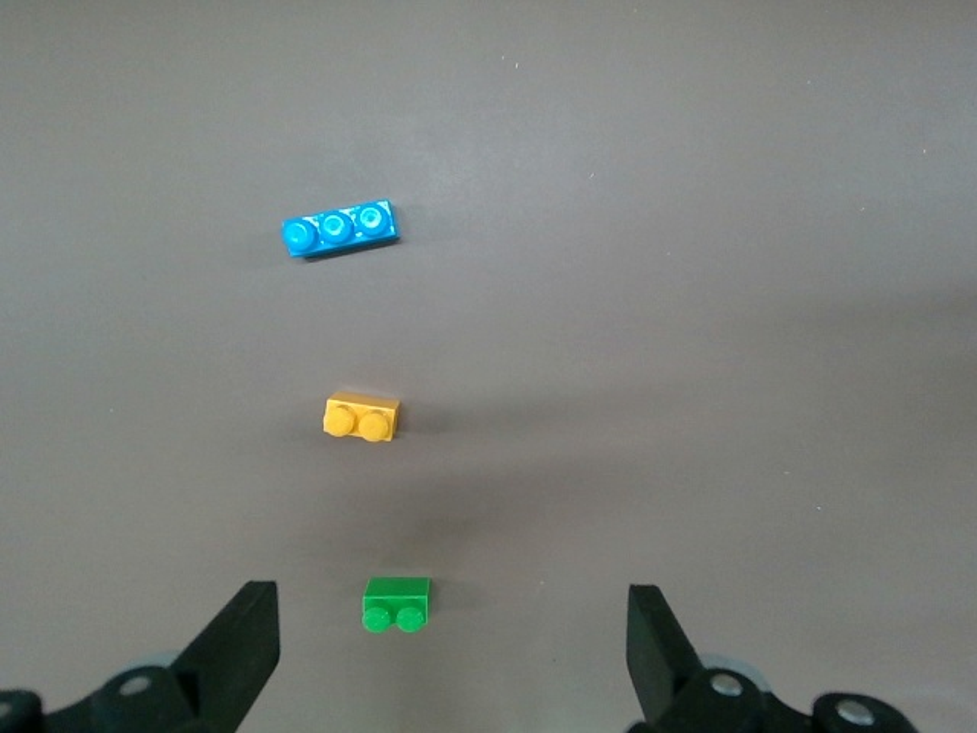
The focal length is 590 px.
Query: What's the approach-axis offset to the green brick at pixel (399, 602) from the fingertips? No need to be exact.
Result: about 395 mm
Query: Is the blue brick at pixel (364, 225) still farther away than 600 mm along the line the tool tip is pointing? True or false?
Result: false
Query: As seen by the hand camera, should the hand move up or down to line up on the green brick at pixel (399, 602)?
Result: down
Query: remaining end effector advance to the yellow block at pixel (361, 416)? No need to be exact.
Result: about 377 mm
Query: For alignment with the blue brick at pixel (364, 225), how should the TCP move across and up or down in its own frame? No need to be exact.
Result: left 101 mm / up 158 mm
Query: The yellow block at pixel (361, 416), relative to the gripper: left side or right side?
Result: left
